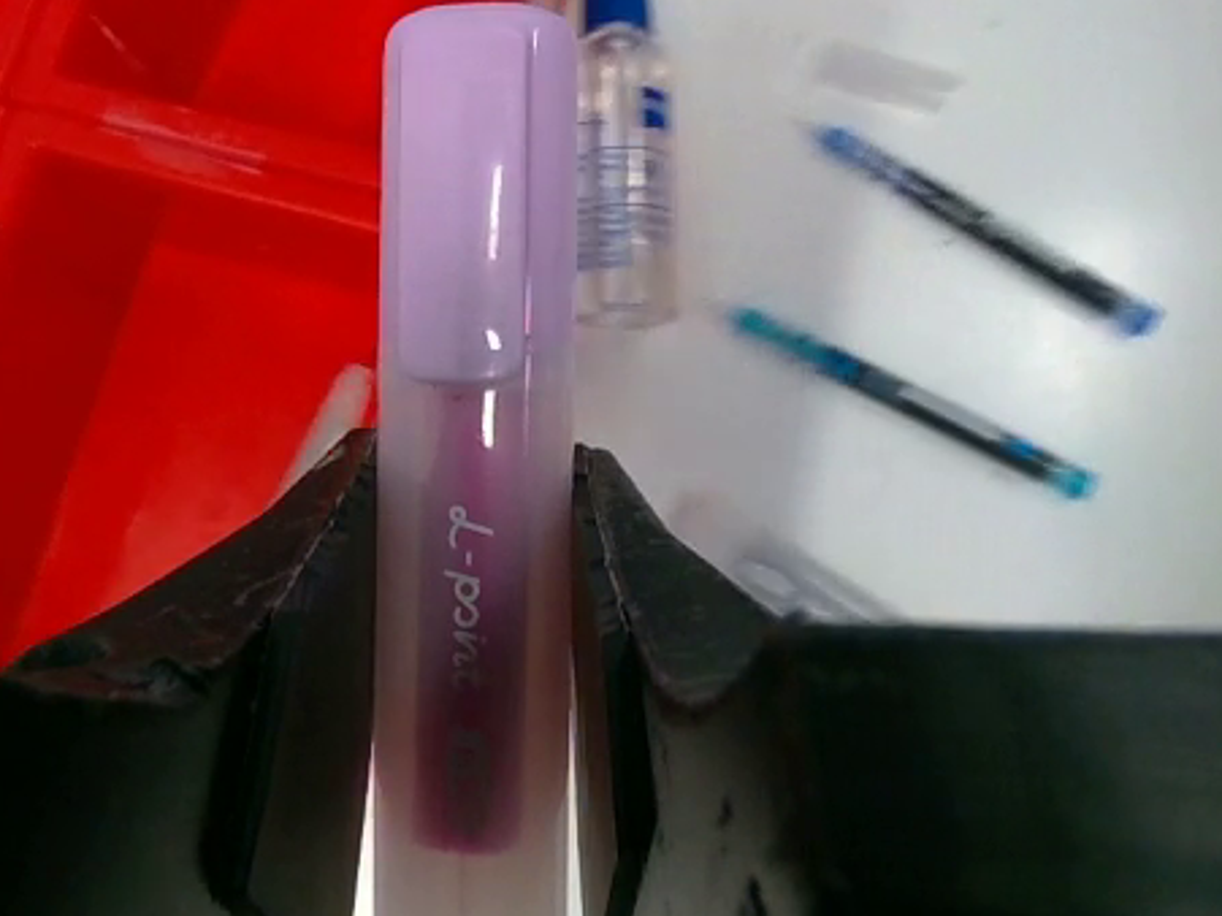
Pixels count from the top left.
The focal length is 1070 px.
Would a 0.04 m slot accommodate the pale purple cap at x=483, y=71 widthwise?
yes

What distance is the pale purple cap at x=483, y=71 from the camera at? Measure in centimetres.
About 12.1 cm.

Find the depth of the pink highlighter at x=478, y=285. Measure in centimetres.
12.1 cm or so.

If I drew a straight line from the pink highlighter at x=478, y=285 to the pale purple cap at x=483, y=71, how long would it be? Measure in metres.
It's about 0.024 m.

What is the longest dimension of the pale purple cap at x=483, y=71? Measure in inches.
It's 1.7 in long.

